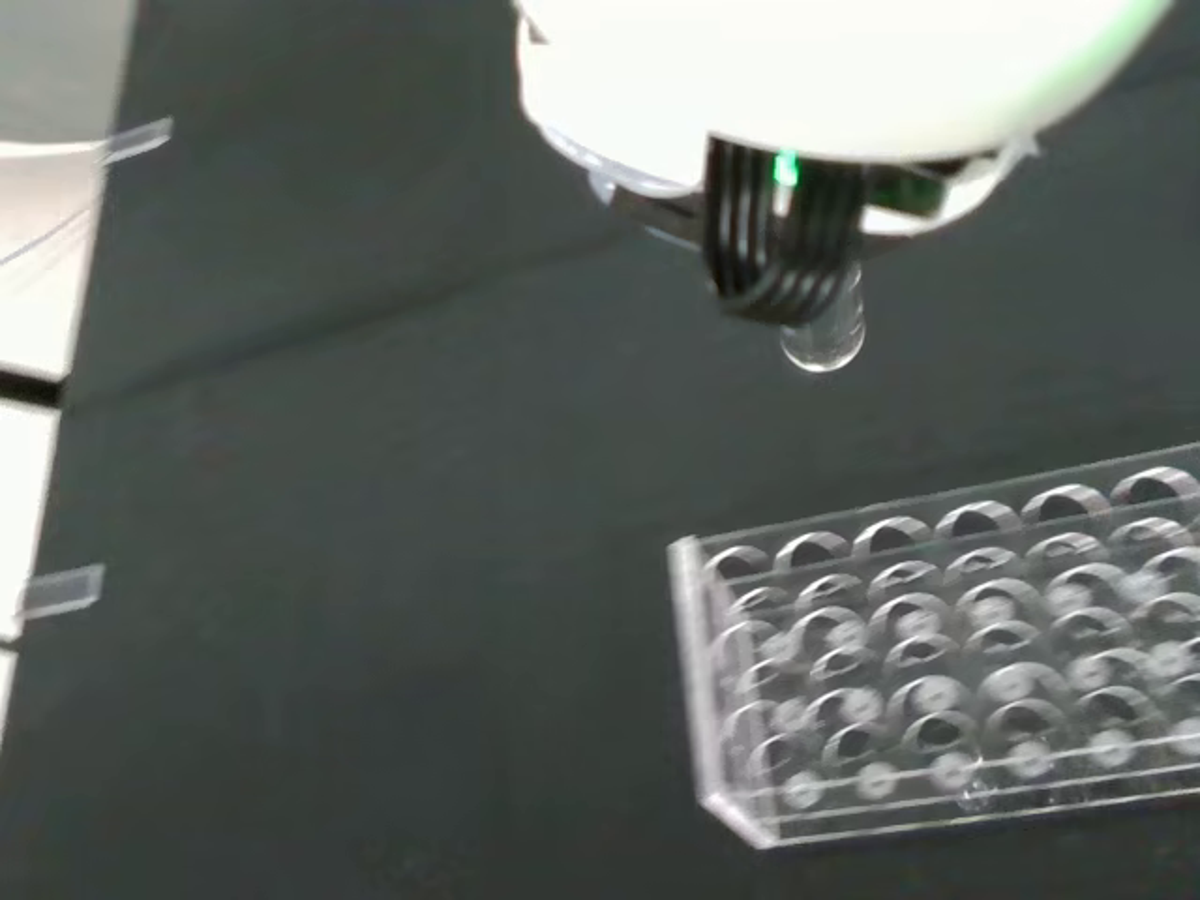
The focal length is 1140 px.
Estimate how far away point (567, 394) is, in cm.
48.2
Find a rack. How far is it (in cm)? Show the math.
Pixel: (957, 657)
Edges: (932, 498), (974, 822)
Size in the image = sqrt((974 - 932)^2 + (822 - 498)^2) = 327 px
Real size ≈ 10.9 cm
Distance = focal length * real size / size in the image = 1140 * 10.9 / 327 = 38.0 cm
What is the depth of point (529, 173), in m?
0.551
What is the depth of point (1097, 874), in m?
0.340
